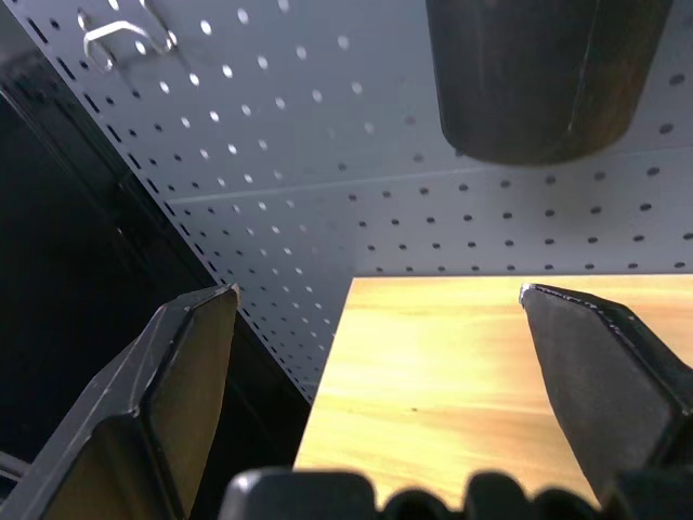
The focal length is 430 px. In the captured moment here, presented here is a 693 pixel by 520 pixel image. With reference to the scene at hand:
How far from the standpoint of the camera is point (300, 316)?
0.481 meters

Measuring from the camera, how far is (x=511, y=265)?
32.2cm

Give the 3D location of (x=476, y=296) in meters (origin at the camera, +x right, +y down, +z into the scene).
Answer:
(0.098, 0.026, 0.322)

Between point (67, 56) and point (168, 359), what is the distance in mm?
319

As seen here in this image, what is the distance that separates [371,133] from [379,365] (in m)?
0.163

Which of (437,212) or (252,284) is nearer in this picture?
(437,212)

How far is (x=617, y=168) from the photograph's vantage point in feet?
0.784

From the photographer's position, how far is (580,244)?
0.941ft

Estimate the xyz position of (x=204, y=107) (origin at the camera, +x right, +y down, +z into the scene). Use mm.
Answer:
(-97, -106, 291)

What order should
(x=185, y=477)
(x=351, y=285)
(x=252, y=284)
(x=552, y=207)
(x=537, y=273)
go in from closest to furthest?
(x=185, y=477), (x=552, y=207), (x=537, y=273), (x=351, y=285), (x=252, y=284)

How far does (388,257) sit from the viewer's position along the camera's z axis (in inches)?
14.05

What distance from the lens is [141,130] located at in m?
0.326

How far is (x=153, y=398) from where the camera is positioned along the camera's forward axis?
0.205 ft

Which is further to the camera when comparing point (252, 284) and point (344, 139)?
point (252, 284)

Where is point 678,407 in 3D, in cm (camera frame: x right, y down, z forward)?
(4.8, 2.1, 6.0)

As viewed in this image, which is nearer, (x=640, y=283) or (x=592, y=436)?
(x=592, y=436)

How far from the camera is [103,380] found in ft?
0.215

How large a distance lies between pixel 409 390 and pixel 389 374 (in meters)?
0.020

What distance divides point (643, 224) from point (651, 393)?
0.799 feet

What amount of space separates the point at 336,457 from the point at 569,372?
22.5 centimetres

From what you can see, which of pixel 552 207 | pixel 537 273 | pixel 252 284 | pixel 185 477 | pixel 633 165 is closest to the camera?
pixel 185 477

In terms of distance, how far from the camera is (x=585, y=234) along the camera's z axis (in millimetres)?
280

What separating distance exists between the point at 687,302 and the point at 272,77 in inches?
11.36
